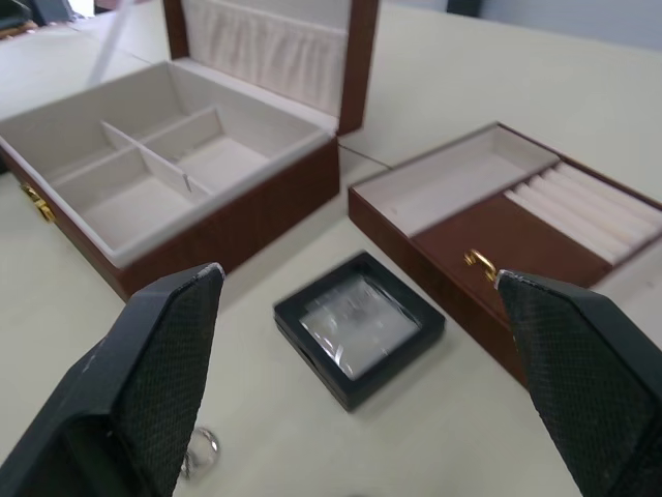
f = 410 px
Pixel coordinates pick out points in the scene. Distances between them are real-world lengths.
(1) The spot at pixel 367,309 from the spot at pixel 477,241, distance?
Solution: 3.0 in
(2) Who's closer to the camera, the spot at pixel 367,309 or the spot at pixel 265,57?
Solution: The spot at pixel 367,309
(3) Has the spot at pixel 151,199 got more than 10 in of space between it and the camera?
Solution: Yes
(4) what is distance of the spot at pixel 401,429 to the camera
Solution: 7.5 in
(5) what is distance of the spot at pixel 353,241 to the camera
Solution: 11.1 in
